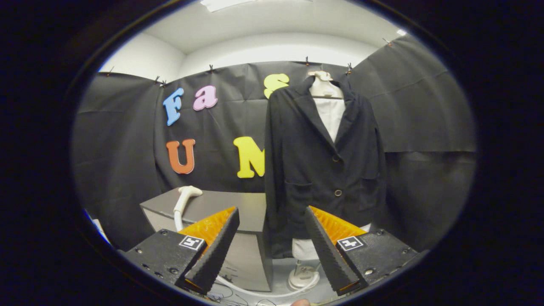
Are the camera and the spot at (204, 184) less than 2000 mm apart? True or false?
true
Does this frame include the dark jacket? True or false?
true
Does the gap between the lens and the spot at (372, 157) exceed 200 mm? True or false?
true
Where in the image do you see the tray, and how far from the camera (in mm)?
tray not found
